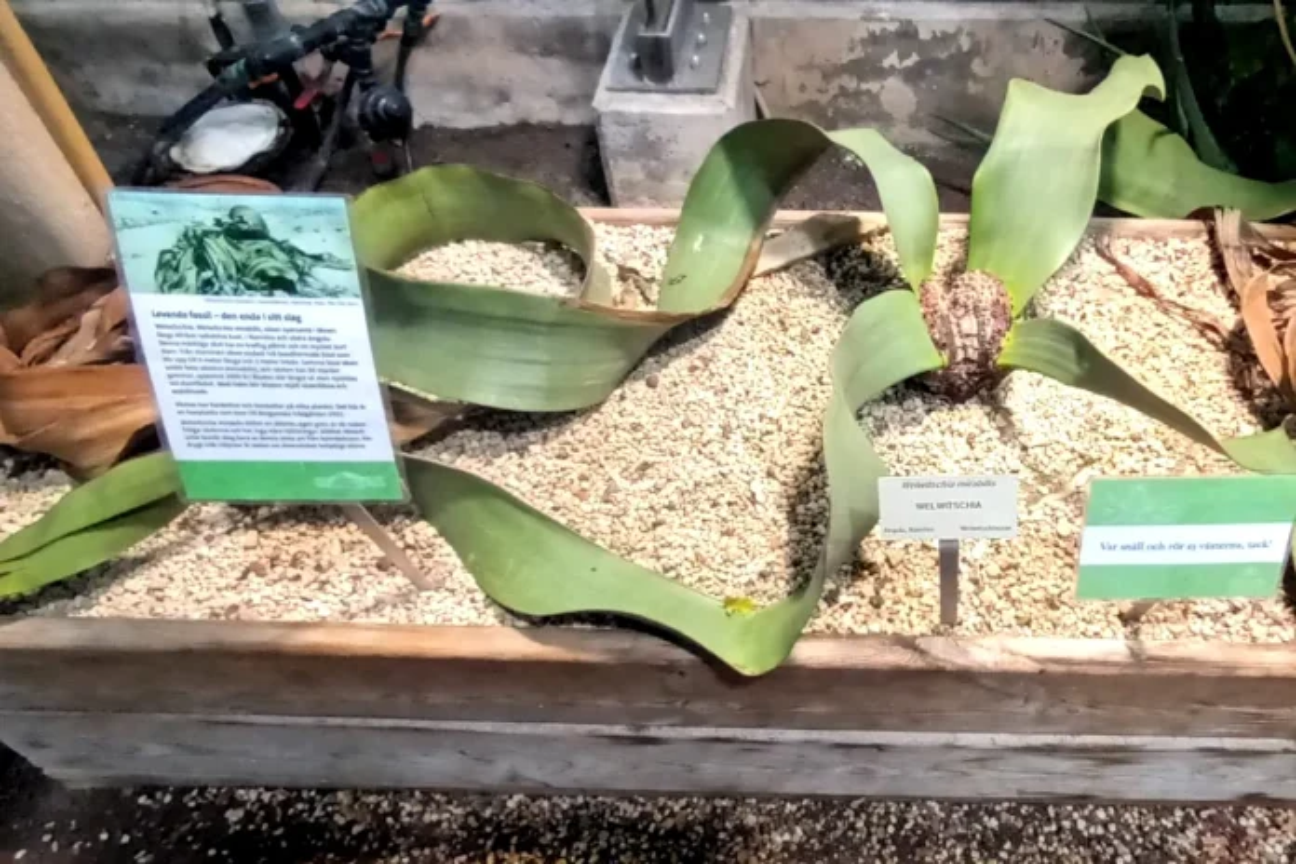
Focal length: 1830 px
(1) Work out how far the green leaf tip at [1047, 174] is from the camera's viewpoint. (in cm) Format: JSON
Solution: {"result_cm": 191.0}
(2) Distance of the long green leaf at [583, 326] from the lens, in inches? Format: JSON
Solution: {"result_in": 72.8}
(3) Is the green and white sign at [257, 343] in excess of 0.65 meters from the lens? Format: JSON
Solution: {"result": true}
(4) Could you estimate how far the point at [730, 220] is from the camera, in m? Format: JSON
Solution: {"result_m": 1.987}
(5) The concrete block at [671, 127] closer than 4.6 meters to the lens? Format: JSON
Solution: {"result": true}
